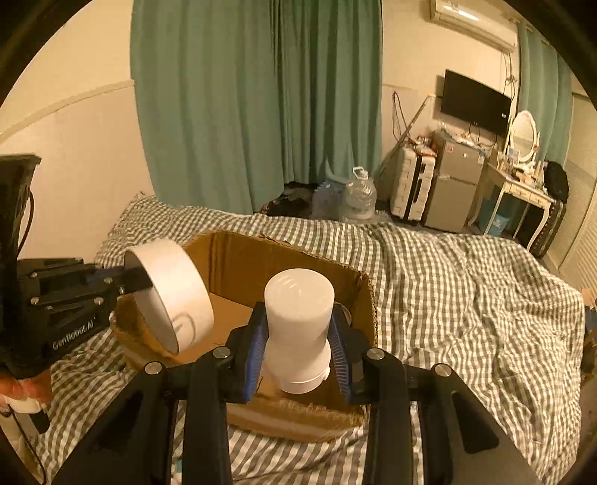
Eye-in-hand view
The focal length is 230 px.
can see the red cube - NO
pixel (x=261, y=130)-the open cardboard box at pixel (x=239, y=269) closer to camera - the open cardboard box at pixel (x=239, y=269)
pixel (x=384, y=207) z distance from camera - 200.7 centimeters
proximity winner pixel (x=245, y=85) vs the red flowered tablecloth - not in view
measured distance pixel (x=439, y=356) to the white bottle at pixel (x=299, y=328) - 34.3 centimeters
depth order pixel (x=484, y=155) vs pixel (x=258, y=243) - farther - pixel (x=484, y=155)
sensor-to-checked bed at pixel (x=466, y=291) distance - 41.0 centimeters
